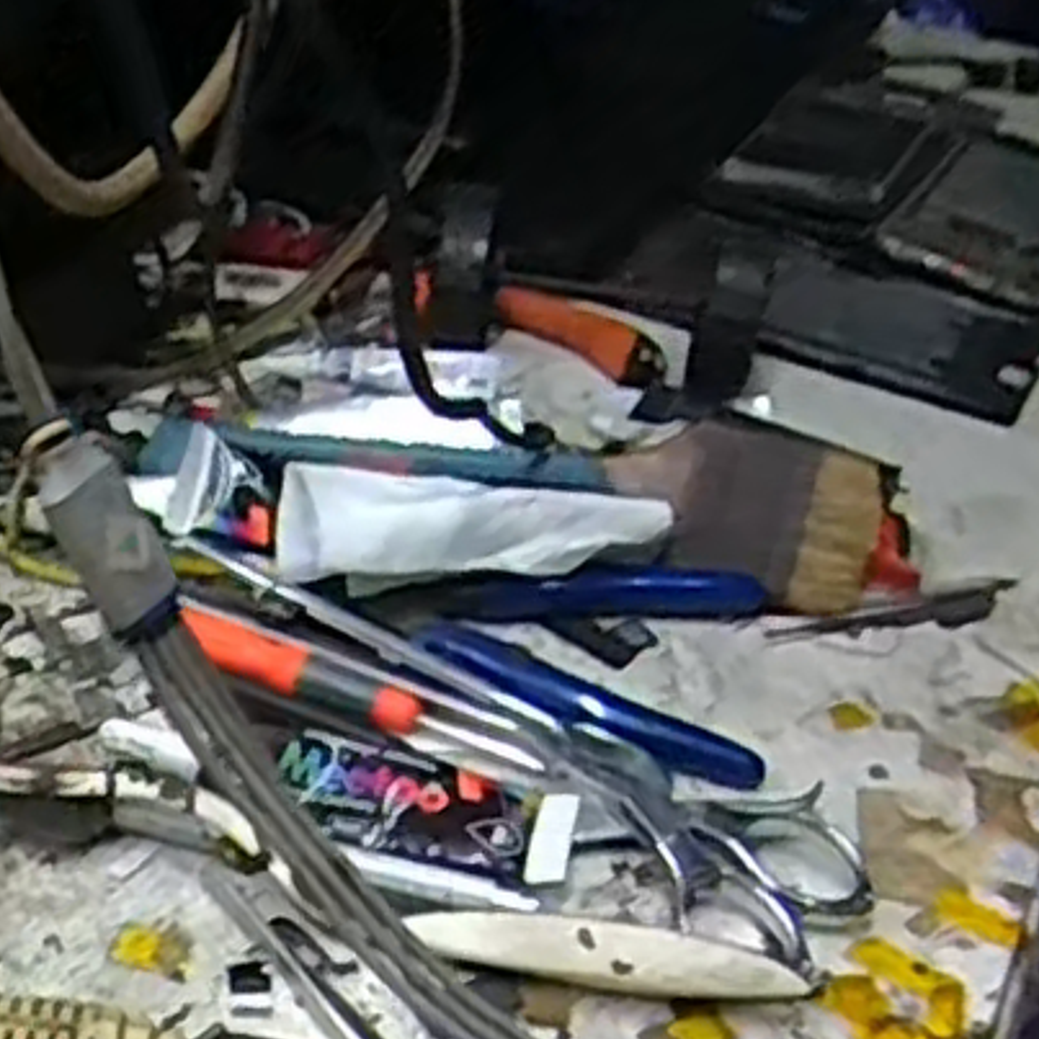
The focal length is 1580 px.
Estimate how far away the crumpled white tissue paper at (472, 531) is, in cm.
42.5
